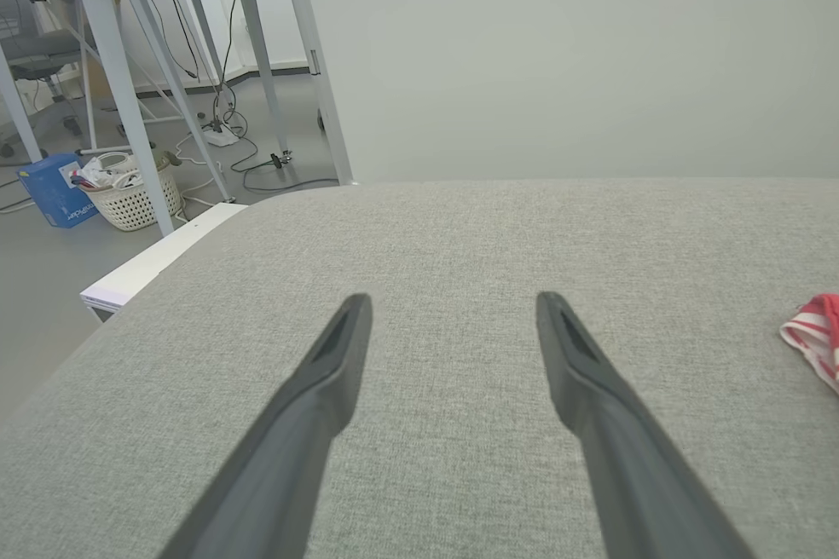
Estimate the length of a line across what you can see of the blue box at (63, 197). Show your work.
Real size ~ 22.5 cm
Edge pixels: (44, 159), (76, 223)
Size in pixels = sqrt((76 - 44)**2 + (223 - 159)**2) = 72 px
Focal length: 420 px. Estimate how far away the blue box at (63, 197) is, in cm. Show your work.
Distance = focal length * real size / size in pixels = 420 * 22.5 / 72 = 131.2 cm
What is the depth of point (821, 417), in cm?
17.9
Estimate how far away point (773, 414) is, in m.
0.183
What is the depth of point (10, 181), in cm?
194.6
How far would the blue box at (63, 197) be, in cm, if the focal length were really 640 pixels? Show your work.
Distance = focal length * real size / size in pixels = 640 * 22.5 / 72 = 200.0 cm
